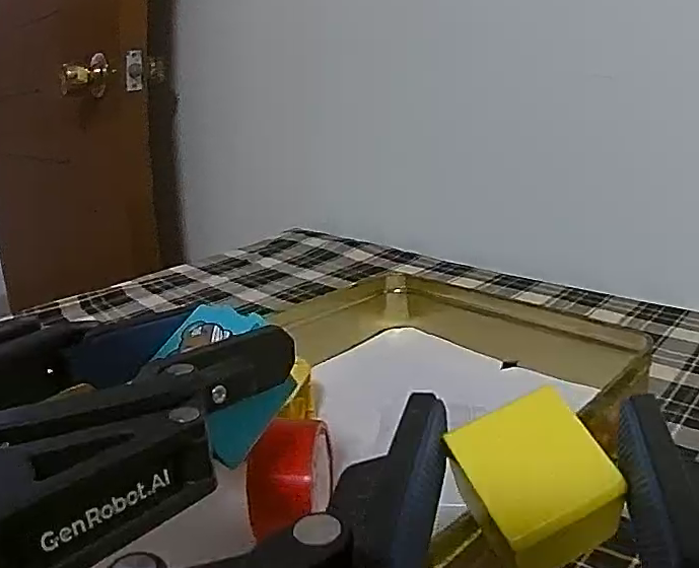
Determine the distance from the red tape roll at (288, 471) to the yellow block at (537, 491). Say it as you would aloud.
fourteen centimetres

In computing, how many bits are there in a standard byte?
Eight bits

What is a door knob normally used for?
It is normally used to open and close a door.

what is distance of the yellow block at (537, 491) to the camera
Say it as you would aloud.
ten centimetres

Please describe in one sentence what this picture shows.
A black gripper holds a yellow block near a translucent yellowish tray with several items in it, on a surface covered with checked cloth, with a door and a pale wall behind.

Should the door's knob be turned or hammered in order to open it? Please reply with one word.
Turned

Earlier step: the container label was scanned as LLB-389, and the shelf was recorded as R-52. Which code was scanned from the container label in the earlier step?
The container label was scanned as LLB-389.

